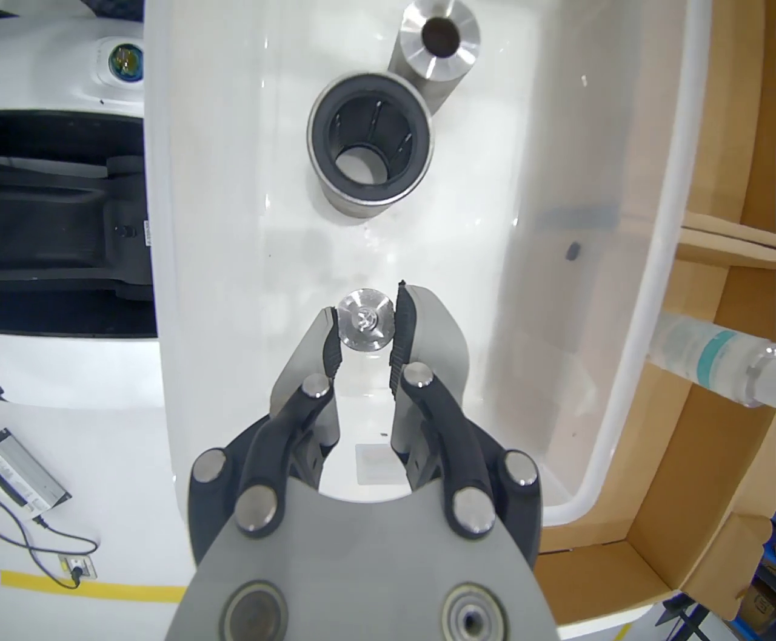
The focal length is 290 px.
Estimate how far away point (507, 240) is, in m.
0.200
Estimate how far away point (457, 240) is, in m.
0.197
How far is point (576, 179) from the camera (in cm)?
14.9
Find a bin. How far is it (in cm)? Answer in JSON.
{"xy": [660, 255], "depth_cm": 10.9}
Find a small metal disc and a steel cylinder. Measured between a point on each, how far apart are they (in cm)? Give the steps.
Small metal disc: pixel (363, 332), depth ≈ 12.9 cm
Steel cylinder: pixel (425, 71), depth ≈ 12.6 cm
Gap across the image ≈ 12.1 cm
Depth gap = 12.9 - 12.6 = 0.3 cm
Total distance = √(gap across the image² + depth gap²) = √(12.1² + 0.3²) = 12.1 cm
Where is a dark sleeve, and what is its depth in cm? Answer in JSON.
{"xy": [370, 131], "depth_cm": 14.7}
